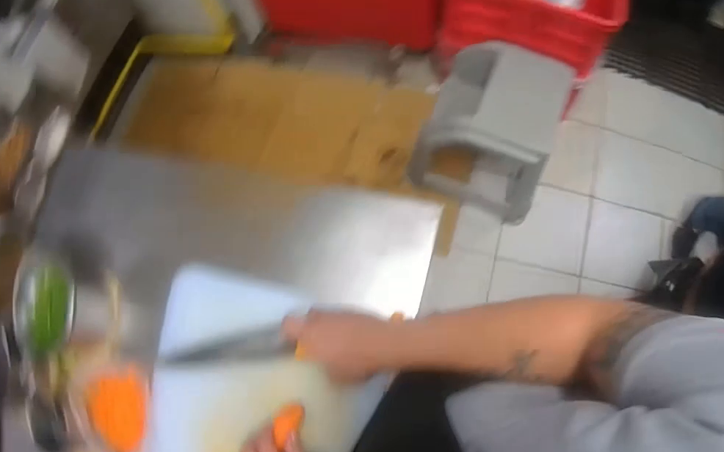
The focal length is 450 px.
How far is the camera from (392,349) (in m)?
0.443

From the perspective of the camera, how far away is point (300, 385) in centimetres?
56.5

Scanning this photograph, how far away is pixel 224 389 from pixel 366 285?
247 mm

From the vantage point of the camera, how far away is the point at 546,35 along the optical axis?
1094 mm

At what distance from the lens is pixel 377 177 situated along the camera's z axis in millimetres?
1593

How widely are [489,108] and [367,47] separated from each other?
55.1 centimetres

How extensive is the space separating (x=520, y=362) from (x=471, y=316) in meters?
0.061

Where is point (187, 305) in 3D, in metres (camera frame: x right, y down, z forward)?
(-0.254, 0.106, 0.607)

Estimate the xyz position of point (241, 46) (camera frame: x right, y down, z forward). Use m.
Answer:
(-0.508, -0.709, 1.664)

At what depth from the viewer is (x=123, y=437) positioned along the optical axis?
0.560m

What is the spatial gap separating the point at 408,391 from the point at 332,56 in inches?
57.08

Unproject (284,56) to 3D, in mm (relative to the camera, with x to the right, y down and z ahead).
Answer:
(-323, -655, 1659)

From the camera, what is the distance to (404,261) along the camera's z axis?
2.062ft

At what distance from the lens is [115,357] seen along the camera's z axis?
2.047 feet

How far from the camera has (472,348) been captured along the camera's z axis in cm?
39.0

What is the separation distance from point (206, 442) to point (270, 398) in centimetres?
12.3

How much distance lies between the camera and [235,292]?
24.19 inches
